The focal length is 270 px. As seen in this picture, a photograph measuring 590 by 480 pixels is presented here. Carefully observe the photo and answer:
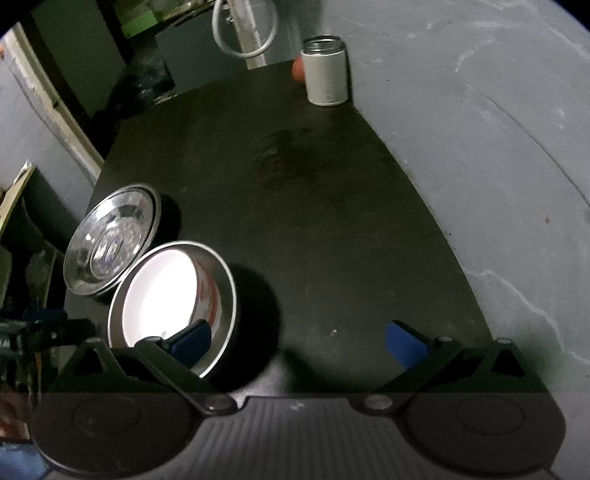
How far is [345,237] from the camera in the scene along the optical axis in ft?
0.838

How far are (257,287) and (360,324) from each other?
97 mm

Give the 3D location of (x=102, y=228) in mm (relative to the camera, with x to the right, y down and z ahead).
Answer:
(-273, -39, 305)

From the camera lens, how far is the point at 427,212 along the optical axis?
25.6cm

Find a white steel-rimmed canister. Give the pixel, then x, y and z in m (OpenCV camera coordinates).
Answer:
[326,72], at (0.038, -0.264, 0.327)

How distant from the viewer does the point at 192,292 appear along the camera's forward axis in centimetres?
16.9

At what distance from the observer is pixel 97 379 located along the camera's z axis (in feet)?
0.174

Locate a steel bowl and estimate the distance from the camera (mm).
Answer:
(226, 291), 191 mm

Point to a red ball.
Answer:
[298, 68]

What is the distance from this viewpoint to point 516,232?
140 millimetres

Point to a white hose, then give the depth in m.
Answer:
[234,53], 0.567 m

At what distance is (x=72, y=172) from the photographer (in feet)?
2.514

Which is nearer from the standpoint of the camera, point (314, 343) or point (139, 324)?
point (139, 324)

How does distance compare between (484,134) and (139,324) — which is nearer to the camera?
(484,134)

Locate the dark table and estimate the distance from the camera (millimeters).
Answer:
(313,184), 296 millimeters

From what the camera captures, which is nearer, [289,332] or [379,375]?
[379,375]

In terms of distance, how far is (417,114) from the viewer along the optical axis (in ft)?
0.721

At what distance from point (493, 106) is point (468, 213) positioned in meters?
0.096

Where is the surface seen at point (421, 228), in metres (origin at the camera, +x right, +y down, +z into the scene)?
(0.118, -0.028, 0.248)

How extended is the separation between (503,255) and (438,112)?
12.7 cm

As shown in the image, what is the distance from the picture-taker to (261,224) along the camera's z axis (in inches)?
10.99

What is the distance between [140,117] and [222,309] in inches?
22.88
